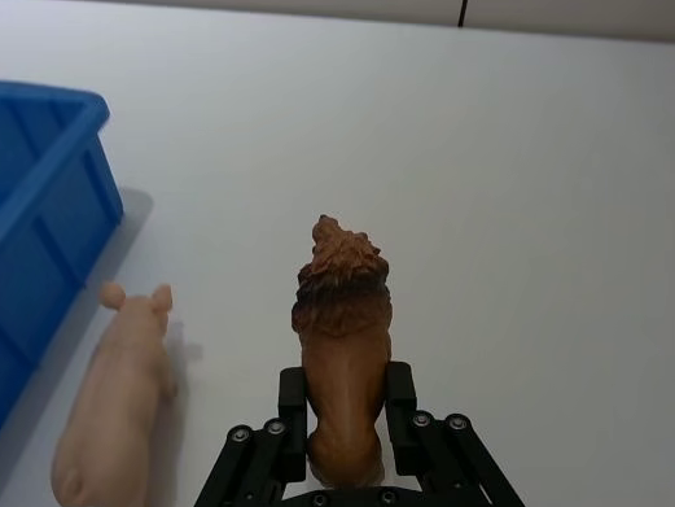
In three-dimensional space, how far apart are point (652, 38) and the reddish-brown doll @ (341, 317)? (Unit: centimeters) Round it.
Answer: 46 cm
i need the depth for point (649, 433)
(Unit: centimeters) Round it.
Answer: 22 cm
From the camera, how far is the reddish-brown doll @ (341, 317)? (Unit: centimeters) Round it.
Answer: 16 cm
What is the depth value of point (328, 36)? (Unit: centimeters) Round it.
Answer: 43 cm
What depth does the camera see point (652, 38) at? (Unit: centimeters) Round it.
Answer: 46 cm
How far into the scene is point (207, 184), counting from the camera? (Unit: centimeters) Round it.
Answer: 32 cm
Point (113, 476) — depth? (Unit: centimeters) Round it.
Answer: 16 cm
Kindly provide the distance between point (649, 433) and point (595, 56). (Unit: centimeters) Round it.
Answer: 32 cm
